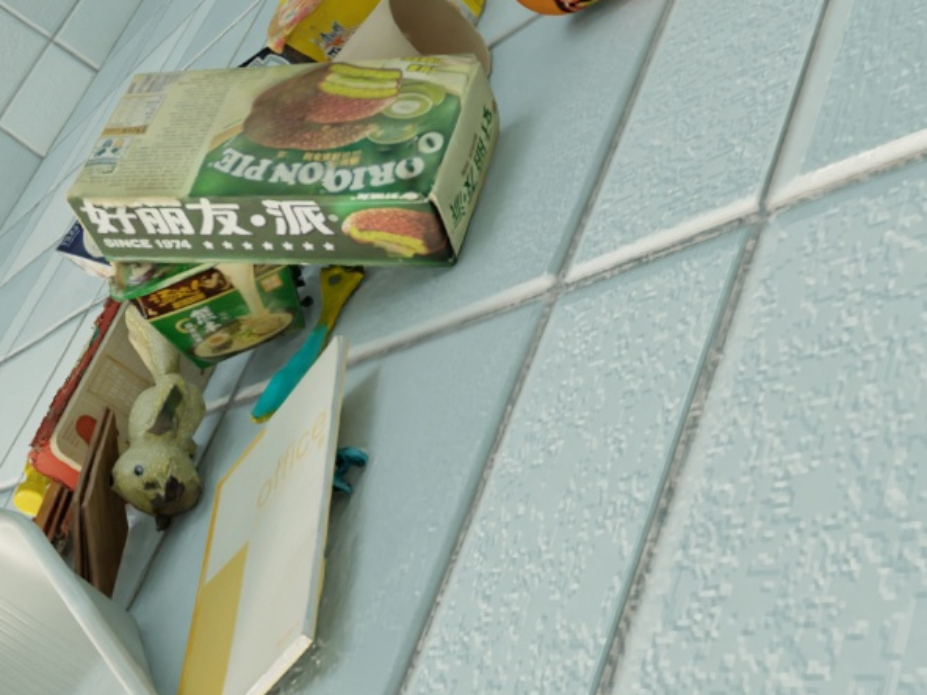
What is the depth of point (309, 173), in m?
0.820
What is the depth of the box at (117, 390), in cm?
106.4
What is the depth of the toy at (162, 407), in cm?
95.4
